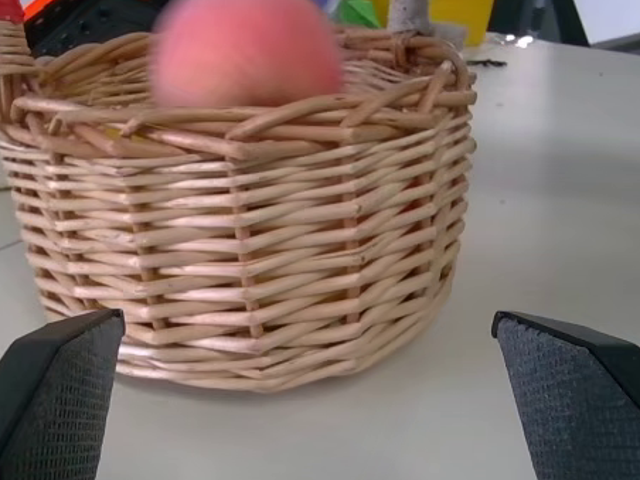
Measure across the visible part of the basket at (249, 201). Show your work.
Real size ≈ 17.8 cm
Endpoints: (3, 161), (460, 236)
Apparent size = √((460 − 3)² + (236 − 161)²) = 463 px
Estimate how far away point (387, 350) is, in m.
0.220
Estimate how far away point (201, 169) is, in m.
0.166
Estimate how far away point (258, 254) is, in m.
0.183
